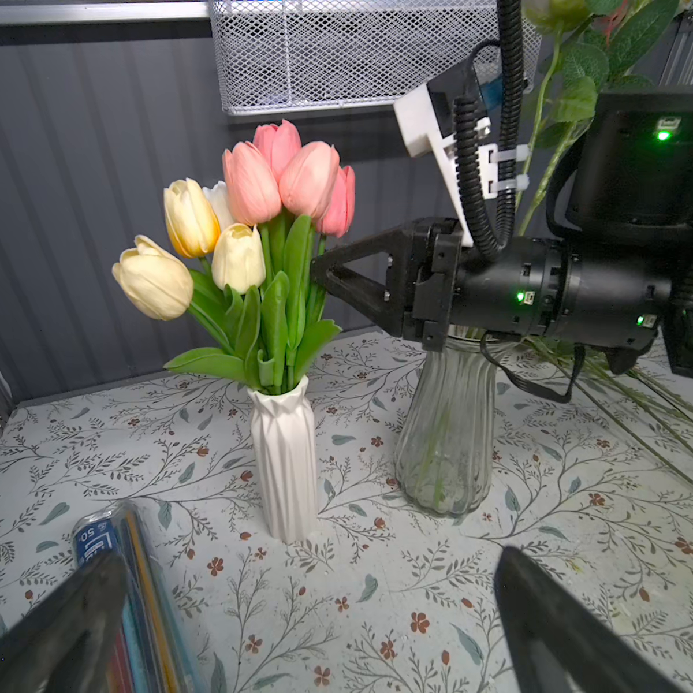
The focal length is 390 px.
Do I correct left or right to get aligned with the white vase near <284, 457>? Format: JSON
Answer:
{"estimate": "left"}
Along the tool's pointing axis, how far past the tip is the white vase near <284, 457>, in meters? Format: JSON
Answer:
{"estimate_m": 0.195}
